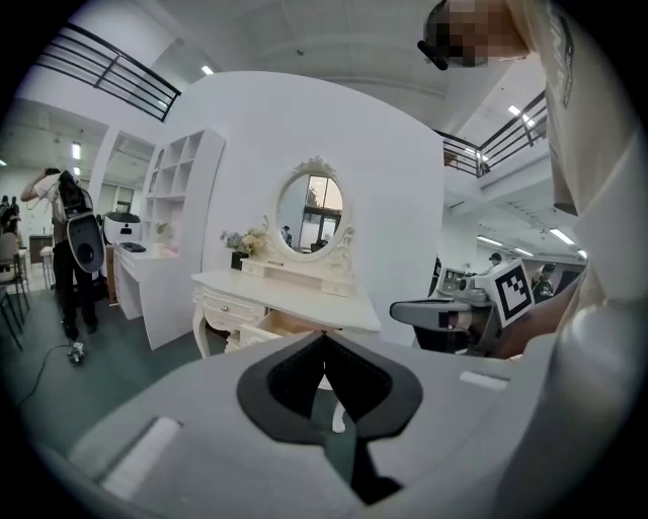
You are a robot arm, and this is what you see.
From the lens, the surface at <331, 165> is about 99.1 cm away.
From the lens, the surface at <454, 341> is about 16.0 cm away.
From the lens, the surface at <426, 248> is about 93.3 cm away.
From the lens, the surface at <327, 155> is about 101.3 cm away.
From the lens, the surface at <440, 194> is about 89.3 cm away.
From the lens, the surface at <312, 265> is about 102.5 cm away.
